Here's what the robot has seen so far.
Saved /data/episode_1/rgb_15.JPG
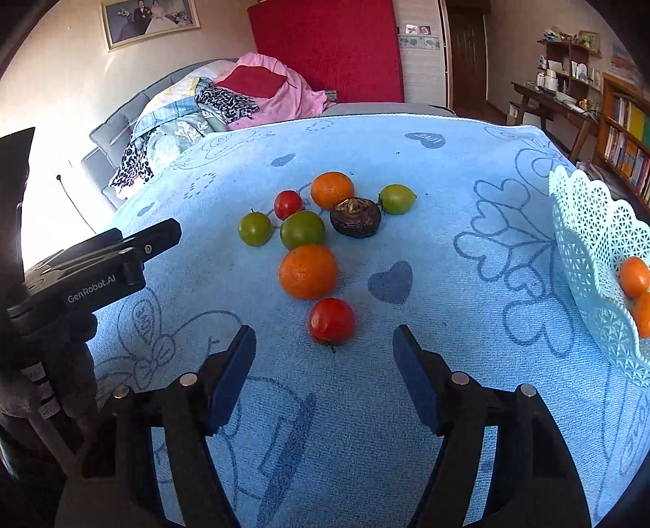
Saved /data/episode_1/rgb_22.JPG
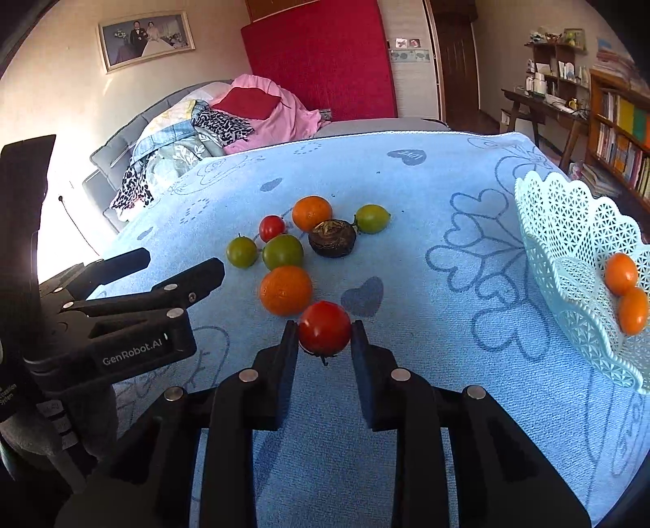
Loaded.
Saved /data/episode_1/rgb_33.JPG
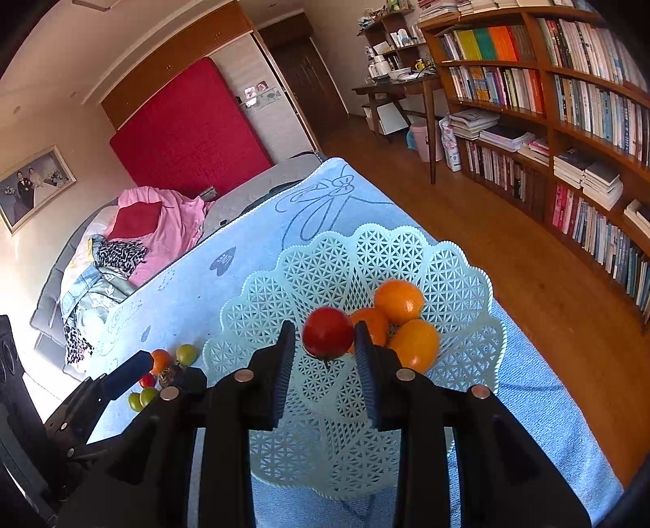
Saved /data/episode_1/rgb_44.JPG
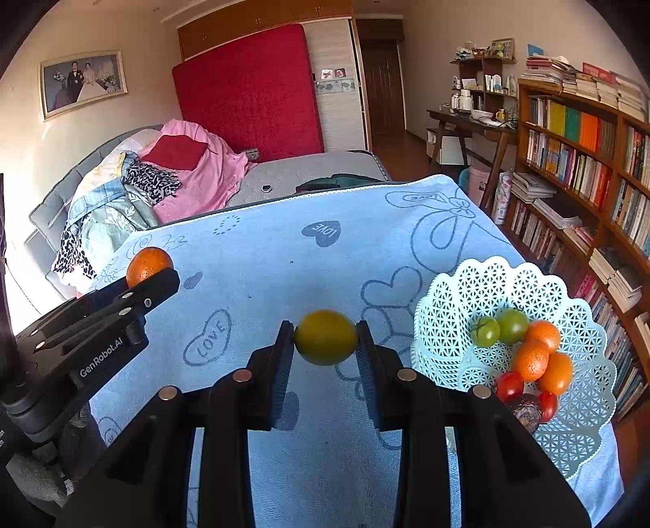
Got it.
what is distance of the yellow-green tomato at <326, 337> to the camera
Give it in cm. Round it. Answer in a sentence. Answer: The depth is 11 centimeters.
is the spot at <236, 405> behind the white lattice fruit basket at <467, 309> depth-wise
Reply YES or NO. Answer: NO
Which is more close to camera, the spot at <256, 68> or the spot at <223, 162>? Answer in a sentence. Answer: That would be the spot at <223, 162>.
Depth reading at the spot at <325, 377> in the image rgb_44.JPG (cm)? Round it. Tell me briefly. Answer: Roughly 21 centimeters from the viewpoint.
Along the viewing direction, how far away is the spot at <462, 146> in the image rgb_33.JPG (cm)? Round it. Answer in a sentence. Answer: I'd say 139 centimeters.
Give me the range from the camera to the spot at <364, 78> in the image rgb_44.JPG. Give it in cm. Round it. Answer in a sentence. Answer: I'd say 253 centimeters.
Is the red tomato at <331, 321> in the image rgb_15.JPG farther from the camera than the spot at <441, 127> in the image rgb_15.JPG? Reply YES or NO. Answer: NO
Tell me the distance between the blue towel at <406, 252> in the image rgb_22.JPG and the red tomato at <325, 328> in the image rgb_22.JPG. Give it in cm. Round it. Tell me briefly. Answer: Straight line: 12 centimeters.
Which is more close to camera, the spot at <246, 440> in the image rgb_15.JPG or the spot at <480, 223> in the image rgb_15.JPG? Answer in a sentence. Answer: It's the spot at <246, 440> in the image rgb_15.JPG.
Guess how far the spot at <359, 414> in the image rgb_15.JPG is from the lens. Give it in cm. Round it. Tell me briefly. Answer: Approximately 11 centimeters.
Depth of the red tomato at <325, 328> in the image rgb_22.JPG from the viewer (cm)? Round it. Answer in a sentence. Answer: I'd say 11 centimeters.
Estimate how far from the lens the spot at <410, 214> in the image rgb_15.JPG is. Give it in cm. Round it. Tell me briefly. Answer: Close to 21 centimeters.
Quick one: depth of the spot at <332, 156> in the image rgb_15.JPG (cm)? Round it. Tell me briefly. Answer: About 31 centimeters.
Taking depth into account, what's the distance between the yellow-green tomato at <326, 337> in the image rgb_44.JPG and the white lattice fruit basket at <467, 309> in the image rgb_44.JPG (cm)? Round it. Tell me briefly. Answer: Looks like 17 centimeters.
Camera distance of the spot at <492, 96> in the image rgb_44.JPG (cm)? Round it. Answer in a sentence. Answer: The depth is 133 centimeters.
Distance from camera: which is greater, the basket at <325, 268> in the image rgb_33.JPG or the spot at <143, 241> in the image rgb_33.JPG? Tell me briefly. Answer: Farther: the spot at <143, 241> in the image rgb_33.JPG
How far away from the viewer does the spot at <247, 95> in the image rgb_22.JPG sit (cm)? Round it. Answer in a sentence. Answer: It's about 151 centimeters away.
